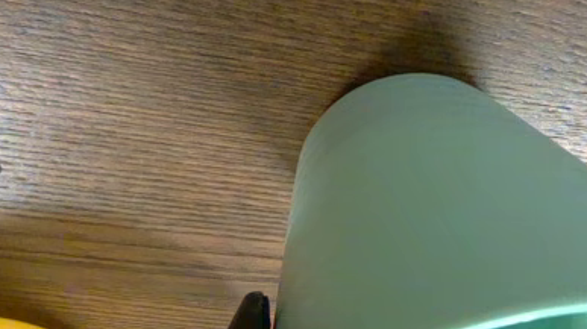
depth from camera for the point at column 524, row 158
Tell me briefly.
Estimated at 3.5 inches.
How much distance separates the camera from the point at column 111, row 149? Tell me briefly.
Approximately 5.3 inches.
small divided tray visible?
no
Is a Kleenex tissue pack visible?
no
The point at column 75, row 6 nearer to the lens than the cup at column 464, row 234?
no
